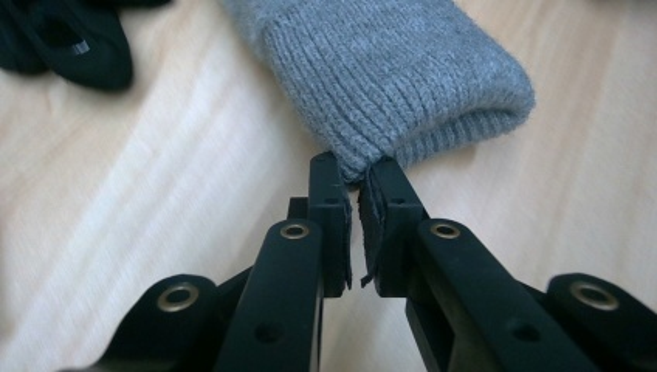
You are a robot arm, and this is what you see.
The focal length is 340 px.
From the viewpoint, the spot at (620, 50) is farther than the spot at (491, 177) by approximately 0.033 m.
Between the spot at (385, 45) and the spot at (493, 293), the distance is 0.083 m.
The depth at the spot at (127, 144) is 0.126 m.
The spot at (385, 45) appears at a camera distance of 0.108 m.
Between the spot at (491, 214) and the spot at (493, 293), the object deeper in the scene is the spot at (491, 214).
The z-distance from the camera to the spot at (151, 210) is 0.119 m.
The straight-line distance between the spot at (151, 210) and the spot at (620, 50) is 0.230 m.
